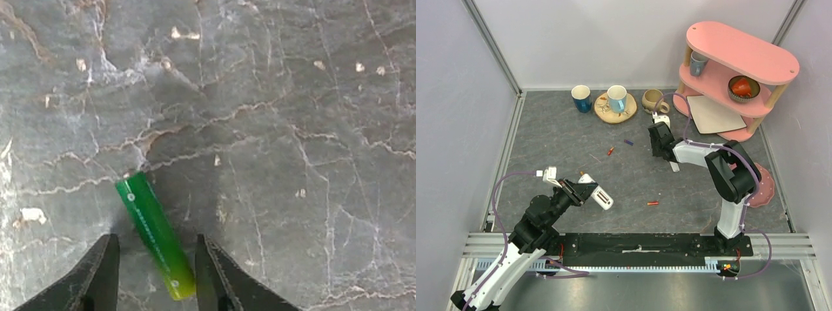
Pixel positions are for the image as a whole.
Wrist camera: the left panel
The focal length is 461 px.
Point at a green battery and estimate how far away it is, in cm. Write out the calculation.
Location: (155, 236)
Endpoints: (129, 177), (189, 297)
Apparent size = √((189 - 129)² + (297 - 177)²) = 134 px
Physical size ≈ 4.5 cm
Depth = focal length · physical size / apparent size = 461 · 4.5 / 134 = 15.5 cm
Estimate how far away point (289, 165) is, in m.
0.152
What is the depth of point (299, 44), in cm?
14.7
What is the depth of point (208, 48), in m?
0.146
